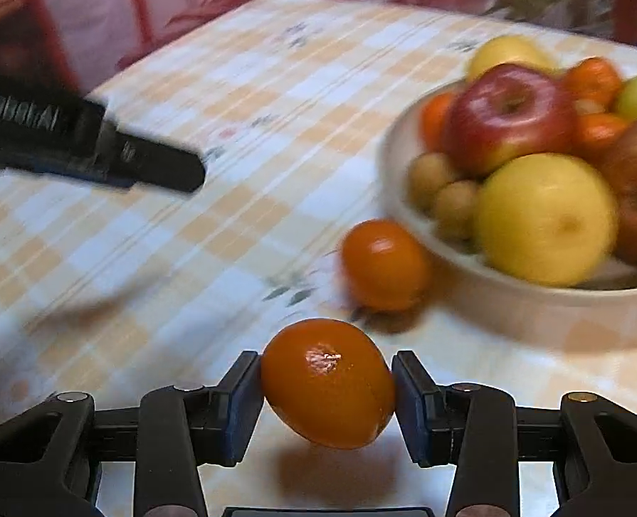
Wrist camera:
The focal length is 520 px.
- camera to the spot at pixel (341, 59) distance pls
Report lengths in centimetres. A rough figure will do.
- 43 cm
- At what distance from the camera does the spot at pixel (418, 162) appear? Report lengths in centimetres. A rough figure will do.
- 26 cm
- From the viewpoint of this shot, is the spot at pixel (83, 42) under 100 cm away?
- yes
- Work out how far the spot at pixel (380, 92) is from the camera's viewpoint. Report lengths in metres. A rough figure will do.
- 0.37 m
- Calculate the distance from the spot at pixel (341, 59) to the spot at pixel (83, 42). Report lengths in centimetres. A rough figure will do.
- 43 cm
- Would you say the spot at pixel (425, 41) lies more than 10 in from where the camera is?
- yes
